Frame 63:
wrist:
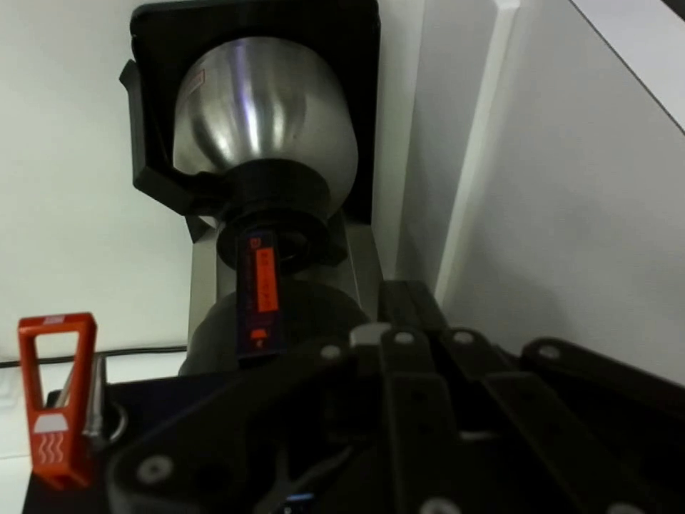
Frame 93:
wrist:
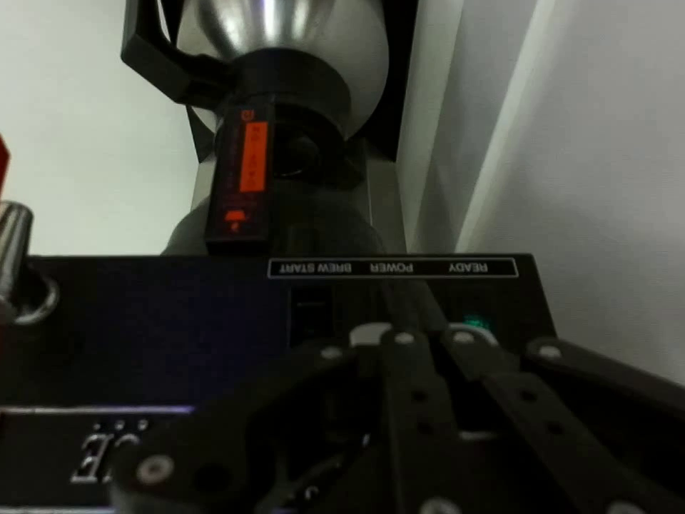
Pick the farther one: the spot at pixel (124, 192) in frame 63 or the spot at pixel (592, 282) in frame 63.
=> Ranking the spot at pixel (124, 192) in frame 63 and the spot at pixel (592, 282) in frame 63 by depth, the farther comes out as the spot at pixel (124, 192) in frame 63.
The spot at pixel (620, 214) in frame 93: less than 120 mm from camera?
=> no
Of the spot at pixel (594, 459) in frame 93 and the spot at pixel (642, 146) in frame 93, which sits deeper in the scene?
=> Of the two, the spot at pixel (594, 459) in frame 93 and the spot at pixel (642, 146) in frame 93, the farther is the spot at pixel (642, 146) in frame 93.
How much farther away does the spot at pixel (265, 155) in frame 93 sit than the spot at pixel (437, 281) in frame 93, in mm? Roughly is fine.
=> The range offset of the spot at pixel (265, 155) in frame 93 beyond the spot at pixel (437, 281) in frame 93 is 31 mm.
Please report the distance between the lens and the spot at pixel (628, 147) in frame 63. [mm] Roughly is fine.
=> The spot at pixel (628, 147) in frame 63 appears at a camera distance of 250 mm.
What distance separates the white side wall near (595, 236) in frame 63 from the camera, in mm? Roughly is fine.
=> Looking through the camera, the white side wall near (595, 236) in frame 63 is about 286 mm away.
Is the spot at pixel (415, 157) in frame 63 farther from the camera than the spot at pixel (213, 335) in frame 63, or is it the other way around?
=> Of the two, the spot at pixel (415, 157) in frame 63 and the spot at pixel (213, 335) in frame 63, the farther is the spot at pixel (415, 157) in frame 63.
